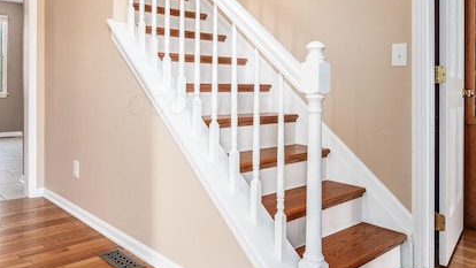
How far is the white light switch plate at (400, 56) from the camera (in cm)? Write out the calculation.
Endpoints: (399, 43), (399, 66)
Real span ≈ 12.2 cm
Span in the image = 66 - 43 = 23 px
Focal length ≈ 410 px
Depth = focal length · real span / span in the image = 410 · 12.2 / 23 = 217.5 cm
